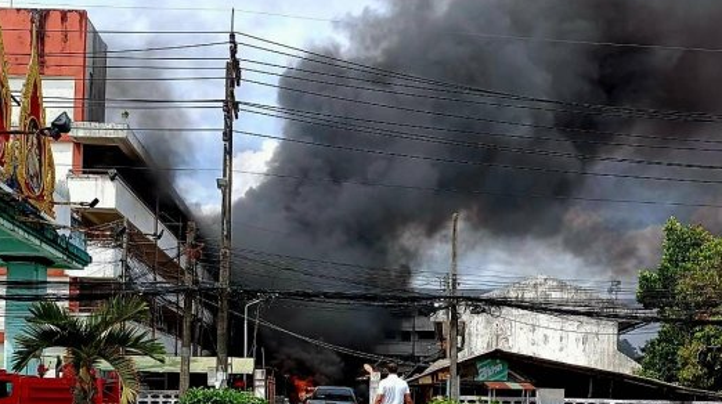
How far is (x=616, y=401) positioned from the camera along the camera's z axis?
93.5 feet

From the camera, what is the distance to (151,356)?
13659mm

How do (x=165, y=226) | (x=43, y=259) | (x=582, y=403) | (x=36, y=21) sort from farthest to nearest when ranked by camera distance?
(x=165, y=226) → (x=36, y=21) → (x=582, y=403) → (x=43, y=259)

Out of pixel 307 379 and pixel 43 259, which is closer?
pixel 43 259

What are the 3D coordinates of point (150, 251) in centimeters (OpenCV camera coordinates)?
(-1005, 234, 4427)

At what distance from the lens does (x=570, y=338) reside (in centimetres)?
4783

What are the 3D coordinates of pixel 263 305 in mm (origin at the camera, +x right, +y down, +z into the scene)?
(-4177, 4415, 39804)

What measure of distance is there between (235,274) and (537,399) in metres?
17.0

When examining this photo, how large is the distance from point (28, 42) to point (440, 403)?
33561 mm

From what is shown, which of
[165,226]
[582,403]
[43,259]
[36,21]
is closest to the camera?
[43,259]

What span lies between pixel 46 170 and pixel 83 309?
15.8 m

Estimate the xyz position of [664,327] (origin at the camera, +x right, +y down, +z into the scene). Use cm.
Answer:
(1445, 597, 4456)

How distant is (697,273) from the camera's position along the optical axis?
38.6 meters

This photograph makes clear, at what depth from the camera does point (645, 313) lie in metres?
34.6

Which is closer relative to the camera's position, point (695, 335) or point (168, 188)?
point (695, 335)

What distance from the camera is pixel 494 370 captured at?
1213 inches

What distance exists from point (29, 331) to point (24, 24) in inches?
1209

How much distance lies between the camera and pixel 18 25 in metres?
40.8

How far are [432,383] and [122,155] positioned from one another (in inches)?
746

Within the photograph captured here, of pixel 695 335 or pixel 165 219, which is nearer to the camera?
pixel 695 335

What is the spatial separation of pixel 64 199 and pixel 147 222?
2120 centimetres

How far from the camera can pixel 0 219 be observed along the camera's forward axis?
64.5 ft

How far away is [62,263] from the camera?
990 inches
